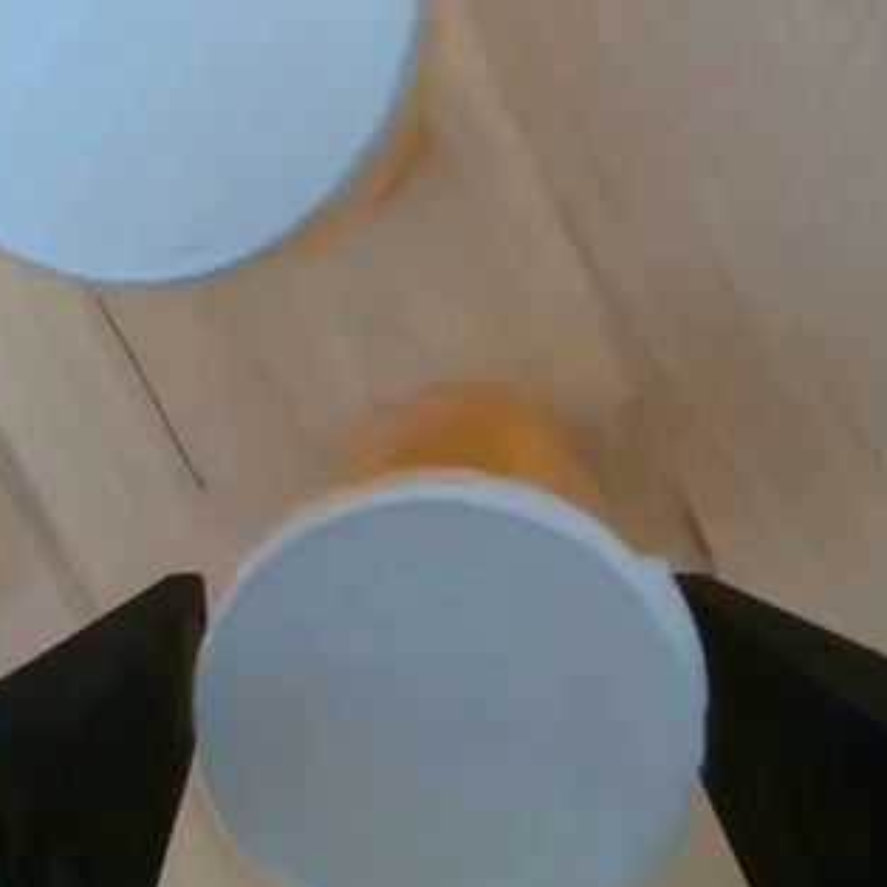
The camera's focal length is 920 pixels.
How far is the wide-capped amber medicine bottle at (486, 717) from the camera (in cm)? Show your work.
Actual size ≈ 4.3 cm
Endpoints: (285, 527), (646, 868)
Size in pixels = √((646 - 285)² + (868 - 527)²) = 497 px
Distance = focal length · actual size / size in pixels = 920 · 4.3 / 497 = 8.0 cm
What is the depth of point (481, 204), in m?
0.132
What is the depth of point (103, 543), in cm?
15.4
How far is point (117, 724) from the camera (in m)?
0.074
